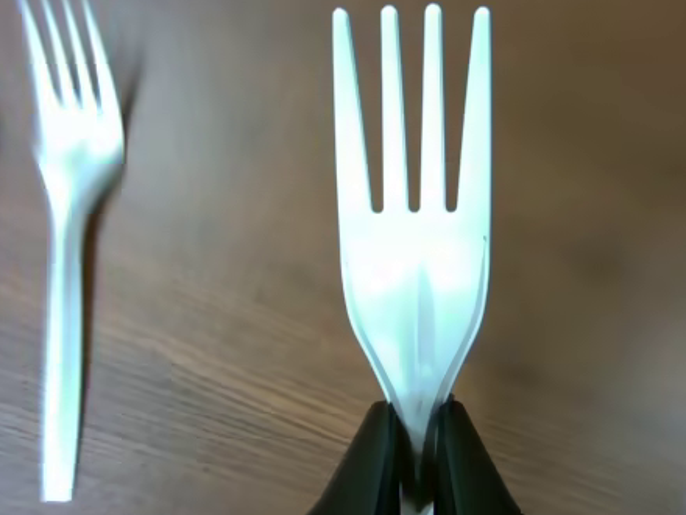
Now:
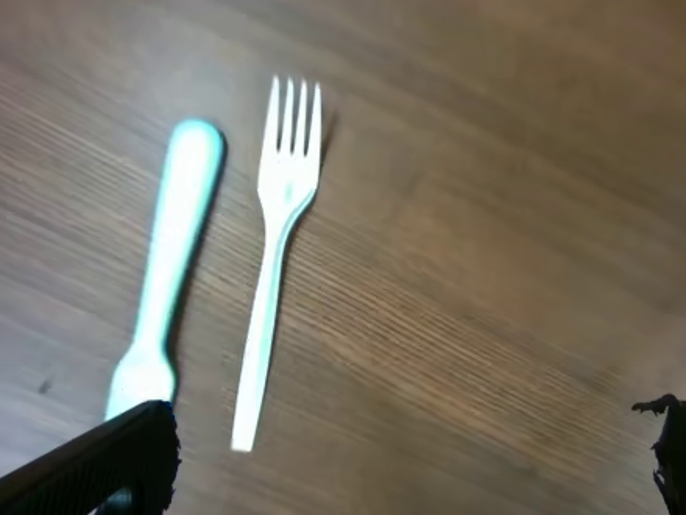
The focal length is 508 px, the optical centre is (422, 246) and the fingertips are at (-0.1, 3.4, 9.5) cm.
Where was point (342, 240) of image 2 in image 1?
[170, 219]
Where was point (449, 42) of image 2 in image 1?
out of view
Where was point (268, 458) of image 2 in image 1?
[99, 507]
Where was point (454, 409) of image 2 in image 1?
[342, 423]
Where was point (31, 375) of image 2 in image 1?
out of view
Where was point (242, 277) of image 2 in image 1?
[35, 277]
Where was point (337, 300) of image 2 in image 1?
[171, 295]
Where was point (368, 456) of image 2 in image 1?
[237, 493]
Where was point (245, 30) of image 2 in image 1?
out of view
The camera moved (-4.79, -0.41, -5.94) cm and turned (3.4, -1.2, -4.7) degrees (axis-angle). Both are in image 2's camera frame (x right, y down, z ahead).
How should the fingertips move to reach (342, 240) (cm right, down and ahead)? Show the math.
Match in image 1: (170, 219)
Lens distortion: small
With the camera's turn undone = (170, 219) rotated by (-3.4, 1.2, 4.7) degrees = (186, 229)
Parallax in x = 186 − 342 = -156 px
Pixels from centre = 186 − 422 = -236 px
Depth = (focal length × move right − pixels from centre × move ahead) / parallax = (508 × (-4.79) − (-236) × (-5.94)) / (-156) = (-2433.32 − 1401.84) / (-156) = -3835.16 / (-156) = 24.6 cm
Right of the camera = (x − centre x) × depth / focal length = (342 − 422) × 24.6 / 508 = -3.9 cm
Down from the camera = (y − centre y) × depth / focal length = (240 − 246) × 24.6 / 508 = -0.3 cm
Offset = (right, down, depth) − fingertips = (-3.9, -0.3, 24.6) − (-0.1, 3.4, 9.5) = (-3.8, -3.7, 15.1) cm
Between the fingers? no
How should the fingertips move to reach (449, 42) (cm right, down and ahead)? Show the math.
Match in image 1: out of view, so can't triangulate
Depth ≈ 24.9 cm
Right of the camera = (x − centre x) × depth / focal length = (449 − 422) × 24.9 / 508 = 1.3 cm
Down from the camera = (y − centre y) × depth / focal length = (42 − 246) × 24.9 / 508 = -10.0 cm
Offset = (right, down, depth) − fingertips = (1.3, -10.0, 24.9) − (-0.1, 3.4, 9.5) = (1.4, -13.4, 15.4) cm
Between the fingers? no
